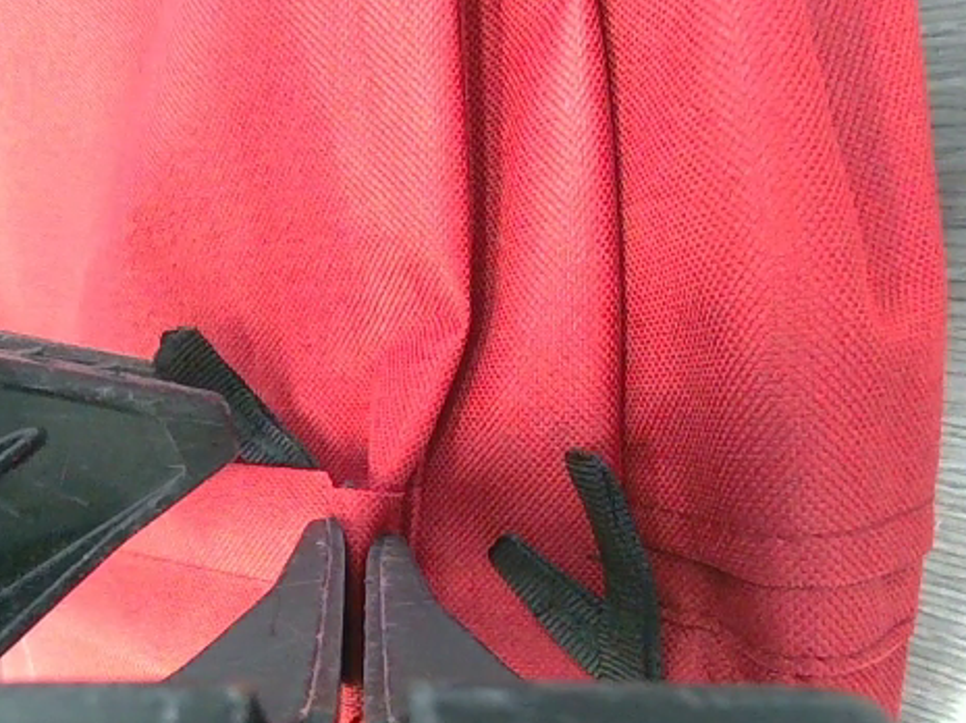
1. Robot self-check: advance 3 inches in gripper direction; still short of the black strap at [188, 362]? True or false?
False
2. Exercise: find the lateral displacement from the fingertips to the black strap at [188, 362]. Answer in inches.
left: 1.2
